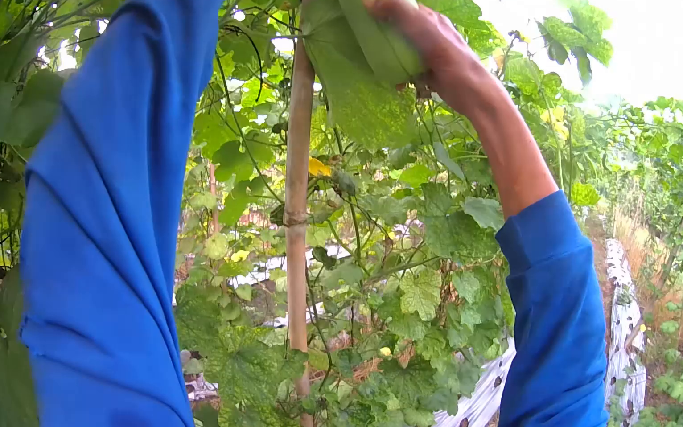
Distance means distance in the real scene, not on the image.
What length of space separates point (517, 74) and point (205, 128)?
1.944ft

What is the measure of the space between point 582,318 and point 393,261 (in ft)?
2.10

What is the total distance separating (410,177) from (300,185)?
2.255 ft

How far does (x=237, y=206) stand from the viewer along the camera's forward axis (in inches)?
19.48

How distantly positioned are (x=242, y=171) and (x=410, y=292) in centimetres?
39.9

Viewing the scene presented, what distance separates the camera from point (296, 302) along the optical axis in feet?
1.41

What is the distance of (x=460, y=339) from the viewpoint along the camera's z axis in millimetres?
671

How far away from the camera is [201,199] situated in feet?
4.75

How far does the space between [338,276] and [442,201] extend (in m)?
0.28

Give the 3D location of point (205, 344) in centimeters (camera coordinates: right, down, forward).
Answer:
(-18.4, 17.2, 30.2)

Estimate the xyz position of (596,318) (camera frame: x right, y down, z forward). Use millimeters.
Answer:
(189, 74, 123)

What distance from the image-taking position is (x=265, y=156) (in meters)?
0.48

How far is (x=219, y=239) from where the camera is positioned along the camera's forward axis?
1.52 m

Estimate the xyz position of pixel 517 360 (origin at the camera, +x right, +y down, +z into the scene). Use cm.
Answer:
(15.0, 12.3, 17.1)

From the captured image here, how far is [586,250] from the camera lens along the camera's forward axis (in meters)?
0.14

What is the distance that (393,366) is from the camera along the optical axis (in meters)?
0.71

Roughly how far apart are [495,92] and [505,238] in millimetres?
119

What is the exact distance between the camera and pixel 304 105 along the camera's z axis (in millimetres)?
346
